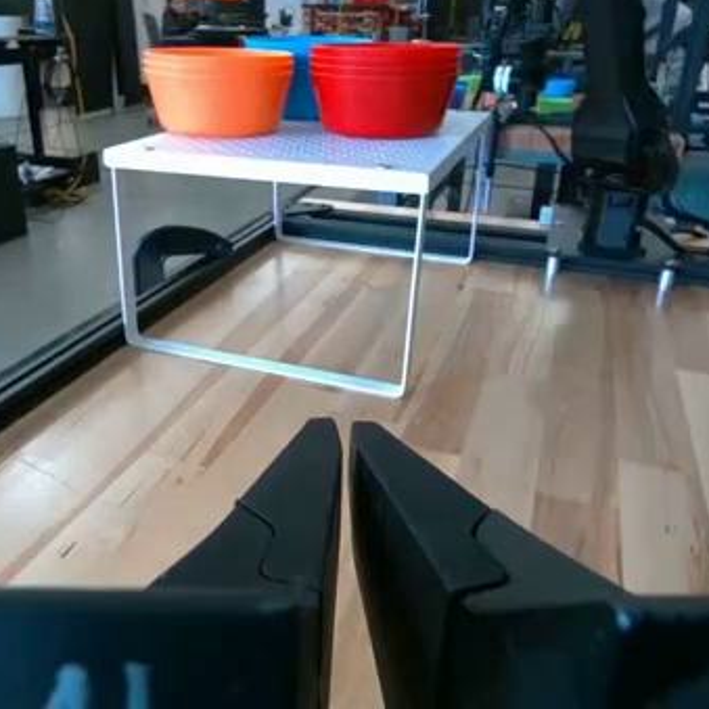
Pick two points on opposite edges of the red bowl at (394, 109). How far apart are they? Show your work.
Actual size ~ 9.5 cm
Edge pixels: (318, 102), (445, 106)
Size in pixels = sqrt((445 - 318)**2 + (106 - 102)**2) = 127 px
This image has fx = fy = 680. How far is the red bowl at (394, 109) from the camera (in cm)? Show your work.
Distance from the camera = focal length * actual size / size in pixels = 680 * 9.5 / 127 = 50.9 cm
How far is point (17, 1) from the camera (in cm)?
336.3
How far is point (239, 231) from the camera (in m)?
0.724
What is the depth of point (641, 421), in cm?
42.8
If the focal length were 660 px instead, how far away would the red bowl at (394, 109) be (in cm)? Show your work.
Distance from the camera = focal length * actual size / size in pixels = 660 * 9.5 / 127 = 49.4 cm
